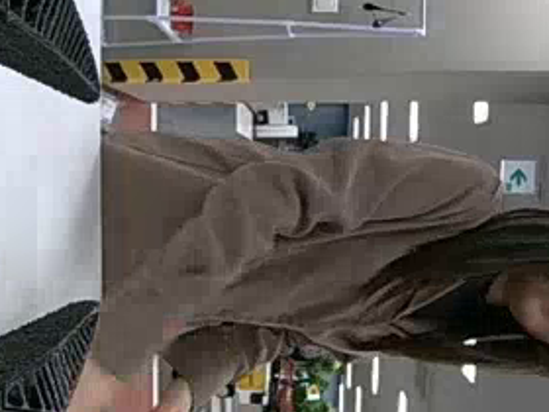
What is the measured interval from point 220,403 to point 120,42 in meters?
4.810

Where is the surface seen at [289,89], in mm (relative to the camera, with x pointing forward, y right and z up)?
(2343, 80, 645)

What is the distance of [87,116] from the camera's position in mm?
535

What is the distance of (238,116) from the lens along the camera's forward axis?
6.967m

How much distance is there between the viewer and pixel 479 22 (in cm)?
194.4

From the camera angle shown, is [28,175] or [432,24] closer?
[28,175]

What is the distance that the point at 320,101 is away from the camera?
8.963 ft

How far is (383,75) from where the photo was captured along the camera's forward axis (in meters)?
2.058

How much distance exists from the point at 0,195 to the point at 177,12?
170.0cm

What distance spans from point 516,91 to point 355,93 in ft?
2.854

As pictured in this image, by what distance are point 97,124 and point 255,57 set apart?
63.32 inches

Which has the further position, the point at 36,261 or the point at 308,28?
the point at 308,28

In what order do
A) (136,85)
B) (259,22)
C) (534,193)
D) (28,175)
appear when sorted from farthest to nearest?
(534,193)
(136,85)
(259,22)
(28,175)

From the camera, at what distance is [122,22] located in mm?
2024

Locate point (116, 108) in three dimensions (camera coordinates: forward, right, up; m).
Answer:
(2.066, -0.779, 0.479)

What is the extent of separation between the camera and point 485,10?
1.939m

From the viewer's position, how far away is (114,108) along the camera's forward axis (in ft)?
6.725

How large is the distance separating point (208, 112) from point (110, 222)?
4.446 meters

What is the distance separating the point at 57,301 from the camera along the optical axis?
48.5 centimetres

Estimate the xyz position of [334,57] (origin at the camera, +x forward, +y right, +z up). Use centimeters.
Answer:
(200.8, 28.2, 70.3)

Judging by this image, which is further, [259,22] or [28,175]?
[259,22]

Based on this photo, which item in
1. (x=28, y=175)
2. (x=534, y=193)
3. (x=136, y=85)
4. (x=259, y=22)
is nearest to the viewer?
(x=28, y=175)

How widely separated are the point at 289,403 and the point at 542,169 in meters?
10.043
